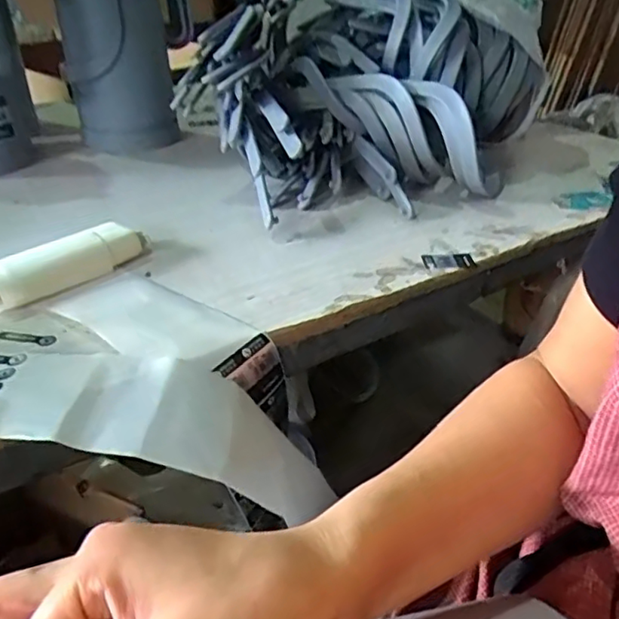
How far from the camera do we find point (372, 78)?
2.528ft

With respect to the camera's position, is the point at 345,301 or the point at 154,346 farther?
the point at 345,301

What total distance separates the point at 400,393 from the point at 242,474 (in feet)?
3.483

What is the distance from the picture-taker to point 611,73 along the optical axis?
5.255ft

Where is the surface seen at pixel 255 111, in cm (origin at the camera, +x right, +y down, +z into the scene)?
(-6.9, -25.2, 77.8)

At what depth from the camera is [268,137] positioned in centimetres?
83.2

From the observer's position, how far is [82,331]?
1.731 ft

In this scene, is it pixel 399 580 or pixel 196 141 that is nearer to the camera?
pixel 399 580

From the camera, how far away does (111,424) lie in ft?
1.438

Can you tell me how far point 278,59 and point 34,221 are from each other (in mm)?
424

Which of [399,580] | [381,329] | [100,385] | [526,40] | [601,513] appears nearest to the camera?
[399,580]

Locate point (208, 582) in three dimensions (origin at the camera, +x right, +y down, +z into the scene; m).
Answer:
(-0.036, 0.097, 0.213)

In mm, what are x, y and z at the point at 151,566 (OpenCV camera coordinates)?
(-56, 92, 215)

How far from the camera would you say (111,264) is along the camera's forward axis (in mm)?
630

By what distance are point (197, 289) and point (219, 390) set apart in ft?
0.456

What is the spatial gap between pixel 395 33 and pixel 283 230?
34.7 centimetres

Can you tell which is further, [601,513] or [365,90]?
[365,90]

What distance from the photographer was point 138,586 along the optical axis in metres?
0.211

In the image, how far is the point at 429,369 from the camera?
1487 mm

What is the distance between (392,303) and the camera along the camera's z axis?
23.03 inches

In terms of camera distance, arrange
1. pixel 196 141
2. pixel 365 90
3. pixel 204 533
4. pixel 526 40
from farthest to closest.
pixel 196 141 > pixel 526 40 > pixel 365 90 > pixel 204 533

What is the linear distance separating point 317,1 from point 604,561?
818 mm

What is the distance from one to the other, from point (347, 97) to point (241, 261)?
11.84 inches
